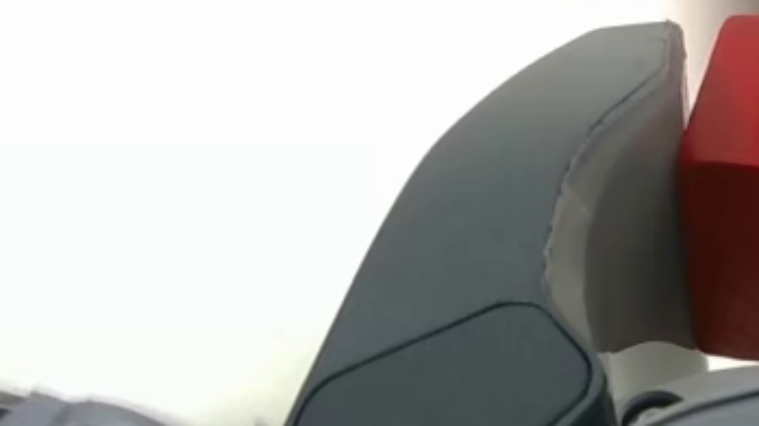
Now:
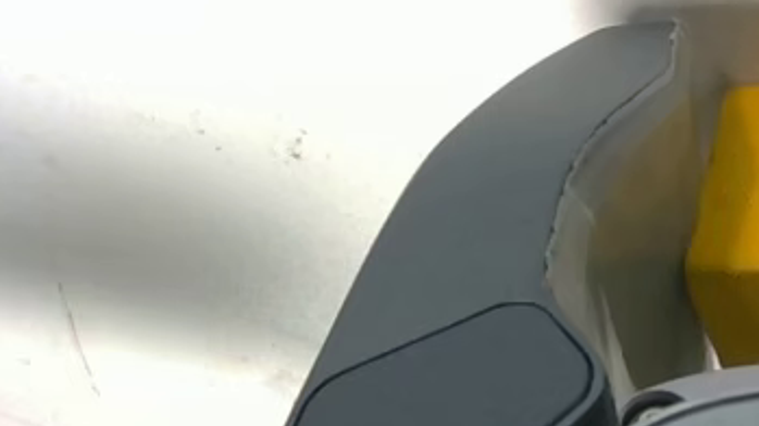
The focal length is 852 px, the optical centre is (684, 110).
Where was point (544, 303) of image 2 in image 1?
on the gripper
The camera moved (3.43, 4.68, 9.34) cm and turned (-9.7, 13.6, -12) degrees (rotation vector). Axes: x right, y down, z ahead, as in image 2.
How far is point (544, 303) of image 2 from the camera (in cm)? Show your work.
In image 1: it moves with the camera, so can't triangulate
Depth by eye: about 7.6 cm
